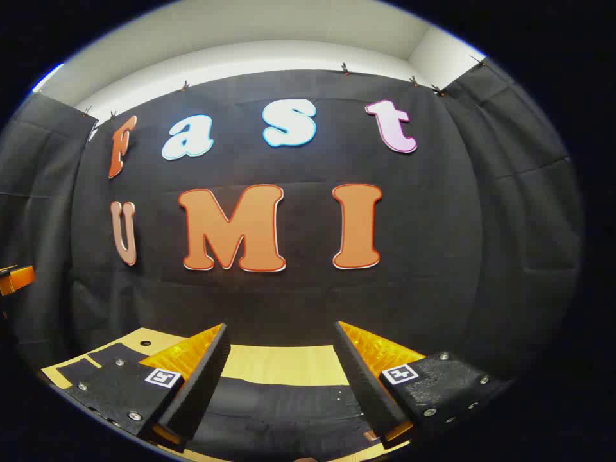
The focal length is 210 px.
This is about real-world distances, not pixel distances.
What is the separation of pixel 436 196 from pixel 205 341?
0.940 metres

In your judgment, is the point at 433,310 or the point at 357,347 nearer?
the point at 357,347

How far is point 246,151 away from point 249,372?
913 millimetres

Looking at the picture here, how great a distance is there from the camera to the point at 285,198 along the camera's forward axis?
700 mm

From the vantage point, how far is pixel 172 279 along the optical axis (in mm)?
674

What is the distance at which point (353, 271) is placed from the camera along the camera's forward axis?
72.2 centimetres

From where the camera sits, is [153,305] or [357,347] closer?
[357,347]

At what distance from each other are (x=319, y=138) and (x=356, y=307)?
0.749 meters

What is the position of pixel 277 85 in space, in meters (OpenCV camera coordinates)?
(-0.104, -0.772, 0.724)

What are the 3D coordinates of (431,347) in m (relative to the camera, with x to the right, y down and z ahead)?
(0.653, 0.636, 0.734)

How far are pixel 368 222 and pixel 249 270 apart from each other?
46.5 cm

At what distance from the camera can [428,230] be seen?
75.3cm

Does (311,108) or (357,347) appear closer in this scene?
(357,347)

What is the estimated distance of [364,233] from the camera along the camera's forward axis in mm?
719

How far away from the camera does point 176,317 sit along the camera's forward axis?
675 mm

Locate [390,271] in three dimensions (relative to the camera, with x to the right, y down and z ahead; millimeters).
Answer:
(323, 173, 740)

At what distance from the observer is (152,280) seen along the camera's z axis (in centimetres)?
66.5

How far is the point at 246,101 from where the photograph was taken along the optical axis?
70.9 centimetres

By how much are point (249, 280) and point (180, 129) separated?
2.605ft

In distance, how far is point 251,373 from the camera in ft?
1.700

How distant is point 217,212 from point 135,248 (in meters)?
0.448
